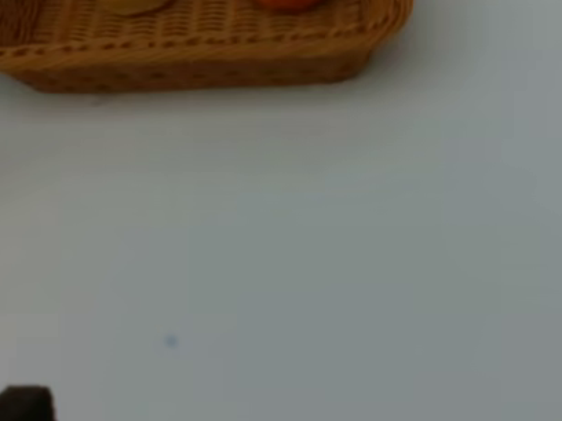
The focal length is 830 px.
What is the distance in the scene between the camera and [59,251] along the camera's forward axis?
0.509 m

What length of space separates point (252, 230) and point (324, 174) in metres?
0.057

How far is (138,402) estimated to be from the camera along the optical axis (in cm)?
44.6

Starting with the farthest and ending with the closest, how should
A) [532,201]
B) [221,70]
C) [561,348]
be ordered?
[221,70] > [532,201] > [561,348]

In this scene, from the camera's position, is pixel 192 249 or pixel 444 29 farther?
pixel 444 29

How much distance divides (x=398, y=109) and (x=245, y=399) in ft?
0.689

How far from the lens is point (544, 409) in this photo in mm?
409

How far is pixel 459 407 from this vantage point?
416 millimetres

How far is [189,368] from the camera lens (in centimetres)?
45.2

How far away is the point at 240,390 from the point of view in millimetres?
440

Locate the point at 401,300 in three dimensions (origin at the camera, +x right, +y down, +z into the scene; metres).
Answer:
(0.066, 0.050, 0.454)

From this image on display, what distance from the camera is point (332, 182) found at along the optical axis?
0.505 m

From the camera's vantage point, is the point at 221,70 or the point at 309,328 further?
the point at 221,70

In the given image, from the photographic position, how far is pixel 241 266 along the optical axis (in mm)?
482

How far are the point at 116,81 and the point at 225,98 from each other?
71 millimetres

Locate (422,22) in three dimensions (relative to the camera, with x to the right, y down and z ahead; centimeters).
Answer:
(9.7, -12.9, 56.6)

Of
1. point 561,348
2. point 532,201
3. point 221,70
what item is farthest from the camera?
point 221,70

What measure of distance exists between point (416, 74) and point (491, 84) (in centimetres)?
4.9

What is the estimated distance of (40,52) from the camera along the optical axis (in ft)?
1.669

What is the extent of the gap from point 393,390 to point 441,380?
0.083 ft

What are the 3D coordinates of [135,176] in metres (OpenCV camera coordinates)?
(-0.092, -0.021, 0.531)

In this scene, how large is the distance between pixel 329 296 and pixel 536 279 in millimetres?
113

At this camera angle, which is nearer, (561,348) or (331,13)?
(561,348)
